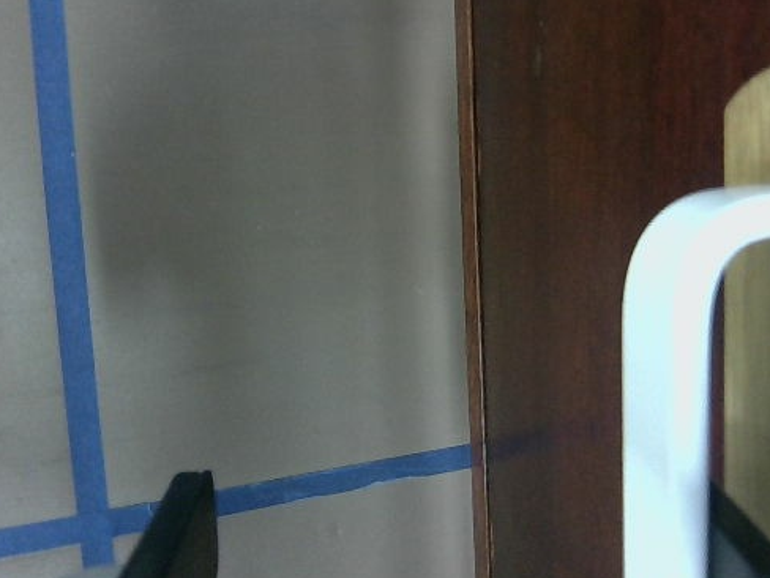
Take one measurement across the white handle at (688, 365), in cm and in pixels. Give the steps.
True span ≈ 7.3 cm
Opposite edges: (623, 562), (748, 186)
Span in the image = √((748 − 623)² + (562 − 186)²) = 396 px
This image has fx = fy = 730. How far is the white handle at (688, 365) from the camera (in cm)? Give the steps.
Depth = focal length × true span / span in the image = 730 × 7.3 / 396 = 13.5 cm
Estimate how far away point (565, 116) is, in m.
0.21
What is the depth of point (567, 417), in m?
0.22
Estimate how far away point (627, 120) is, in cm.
18.4
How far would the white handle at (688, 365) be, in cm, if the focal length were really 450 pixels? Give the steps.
Depth = focal length × true span / span in the image = 450 × 7.3 / 396 = 8.3 cm
